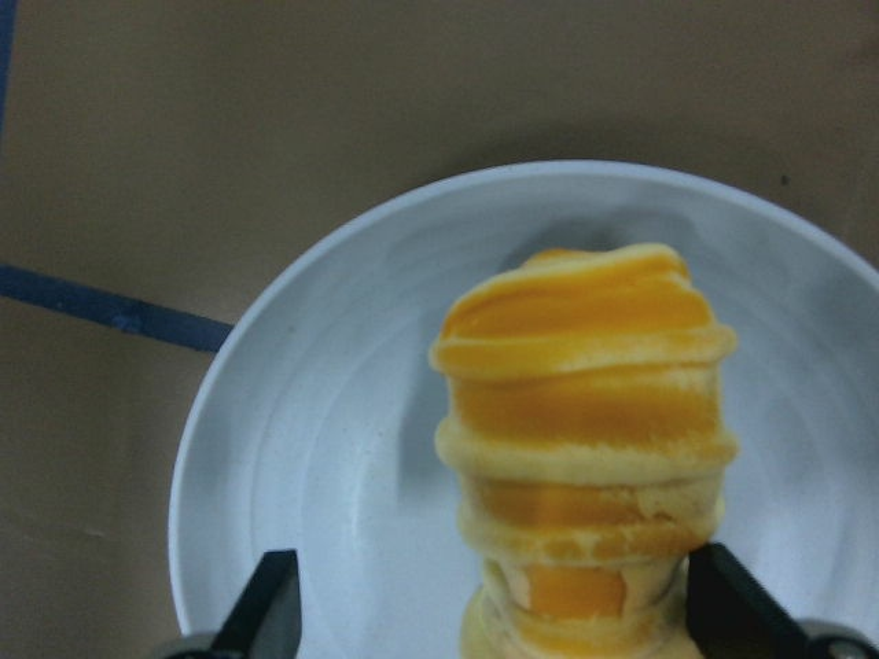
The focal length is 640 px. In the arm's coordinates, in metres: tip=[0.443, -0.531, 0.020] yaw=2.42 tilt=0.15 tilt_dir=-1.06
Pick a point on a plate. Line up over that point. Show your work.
Plate: at (306, 446)
Spot straight below the gripper: (489, 559)
Error right in the image ≈ -0.051 m
Error up in the image ≈ 0.025 m
Image right, in the arm's axes = (cos(yaw), sin(yaw)) = (cos(2.42), sin(2.42)) = (-0.751, 0.661)
Image up, in the arm's axes = (-sin(yaw), cos(yaw)) = (-0.661, -0.751)
Move = error right × image right + error up × image up = -0.051 × (-0.751, 0.661) + 0.025 × (-0.661, -0.751) = (0.022, -0.052) m
New position = tip + move = (0.443, -0.531) + (0.022, -0.052) = (0.465, -0.583) m
Length of the move = √(0.022² + (-0.052)²) = 0.056 m
Lined up already (within 0.02 m)? 0.056 ≥ 0.02, so no
